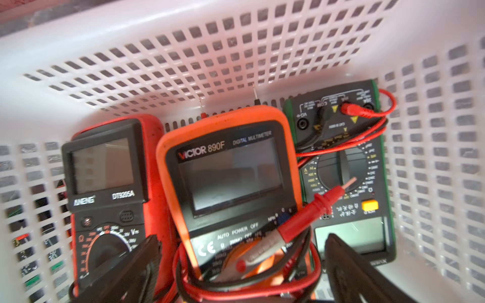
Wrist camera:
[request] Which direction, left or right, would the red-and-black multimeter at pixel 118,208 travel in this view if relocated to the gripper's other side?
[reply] Right
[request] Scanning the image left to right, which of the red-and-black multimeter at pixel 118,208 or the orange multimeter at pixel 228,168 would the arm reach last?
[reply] The orange multimeter
